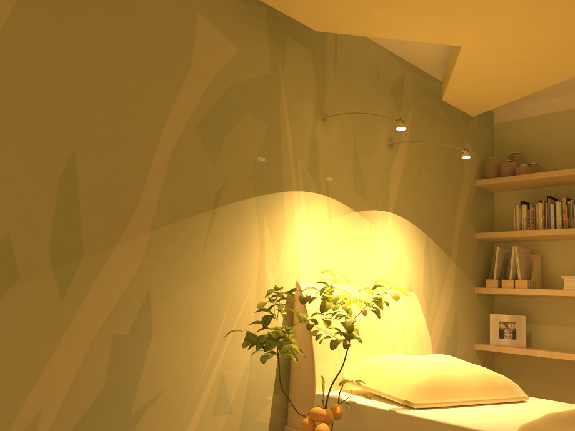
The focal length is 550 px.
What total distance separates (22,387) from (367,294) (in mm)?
1796

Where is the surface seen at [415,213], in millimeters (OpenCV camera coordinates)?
(826, -10, 3594)

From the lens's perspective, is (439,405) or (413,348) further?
(413,348)

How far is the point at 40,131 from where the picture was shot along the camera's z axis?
77.5 inches

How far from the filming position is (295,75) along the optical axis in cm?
290

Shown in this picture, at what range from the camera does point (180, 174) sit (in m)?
2.37

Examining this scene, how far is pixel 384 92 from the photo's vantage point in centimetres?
345

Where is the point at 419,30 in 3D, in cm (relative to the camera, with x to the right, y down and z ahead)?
(65, -92, 275)

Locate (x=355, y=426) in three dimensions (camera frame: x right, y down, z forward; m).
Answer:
(0.29, 0.89, 2.35)

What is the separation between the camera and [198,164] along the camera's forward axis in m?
2.44

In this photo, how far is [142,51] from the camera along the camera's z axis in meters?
2.28

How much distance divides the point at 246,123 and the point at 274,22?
0.59m

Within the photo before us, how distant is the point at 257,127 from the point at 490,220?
7.92 ft

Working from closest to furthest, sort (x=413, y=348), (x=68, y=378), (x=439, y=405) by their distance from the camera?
(x=68, y=378)
(x=439, y=405)
(x=413, y=348)

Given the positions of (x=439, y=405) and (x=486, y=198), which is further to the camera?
(x=486, y=198)

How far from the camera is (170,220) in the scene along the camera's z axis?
2315mm

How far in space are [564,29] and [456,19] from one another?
526mm

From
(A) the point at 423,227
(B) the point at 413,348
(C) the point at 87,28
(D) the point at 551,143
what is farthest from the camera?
(D) the point at 551,143

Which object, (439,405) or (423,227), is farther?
(423,227)

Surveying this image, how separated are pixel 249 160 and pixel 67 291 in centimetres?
104

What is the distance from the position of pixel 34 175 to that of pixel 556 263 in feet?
11.5

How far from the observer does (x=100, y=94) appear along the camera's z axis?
2134mm

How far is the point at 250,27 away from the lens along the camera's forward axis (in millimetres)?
2709
